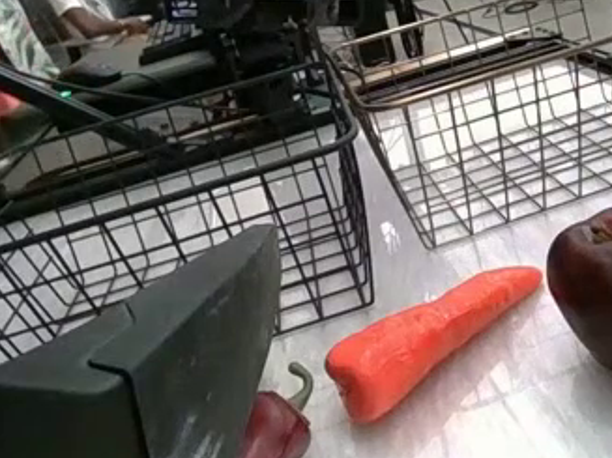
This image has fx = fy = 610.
claw alignment to the fruit near (582, 255): Right: 7.9cm, down: 9.1cm.
the orange carrot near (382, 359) offset above or below gripper aim (wrist camera): Down: 14.7cm.
the orange carrot lateral side relative to the gripper: Left.
